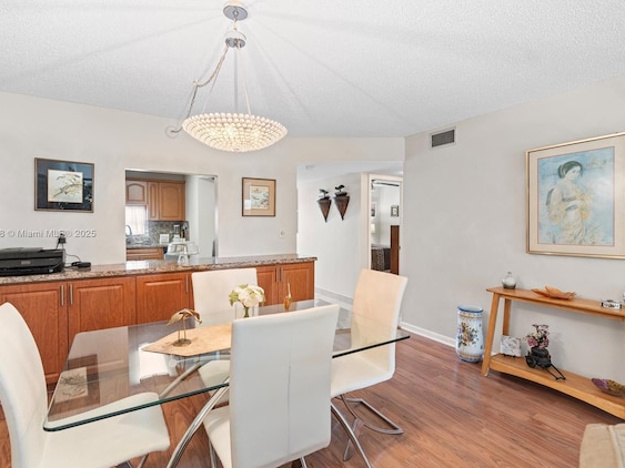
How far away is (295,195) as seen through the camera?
419 cm

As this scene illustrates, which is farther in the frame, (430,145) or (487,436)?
(430,145)

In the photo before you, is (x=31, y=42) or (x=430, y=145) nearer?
(x=31, y=42)

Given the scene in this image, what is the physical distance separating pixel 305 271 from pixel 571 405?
251 cm

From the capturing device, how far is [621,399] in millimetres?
2228

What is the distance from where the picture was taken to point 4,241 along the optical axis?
8.75 ft

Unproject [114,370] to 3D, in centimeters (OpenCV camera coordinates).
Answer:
(-91, 63, 152)

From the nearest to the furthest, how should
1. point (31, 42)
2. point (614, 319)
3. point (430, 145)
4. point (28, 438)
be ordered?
point (28, 438), point (31, 42), point (614, 319), point (430, 145)

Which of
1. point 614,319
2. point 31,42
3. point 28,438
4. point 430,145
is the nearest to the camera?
point 28,438

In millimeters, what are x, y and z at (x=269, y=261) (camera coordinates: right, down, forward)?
(-460, 287, 3516)

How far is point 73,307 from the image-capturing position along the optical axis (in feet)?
8.43

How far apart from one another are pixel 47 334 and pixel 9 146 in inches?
60.9

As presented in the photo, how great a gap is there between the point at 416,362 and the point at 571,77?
8.74 feet

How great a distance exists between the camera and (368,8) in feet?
5.34

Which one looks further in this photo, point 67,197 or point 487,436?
point 67,197

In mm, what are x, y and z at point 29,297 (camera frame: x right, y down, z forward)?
(-2087, 470, 2422)

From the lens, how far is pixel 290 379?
4.14ft

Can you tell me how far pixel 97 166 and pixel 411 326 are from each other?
12.5ft

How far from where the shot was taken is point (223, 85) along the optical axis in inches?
101

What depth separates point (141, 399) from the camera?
136cm

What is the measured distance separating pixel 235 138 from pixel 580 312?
8.88 ft

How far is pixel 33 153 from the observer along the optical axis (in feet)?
9.07

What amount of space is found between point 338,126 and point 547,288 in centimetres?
247
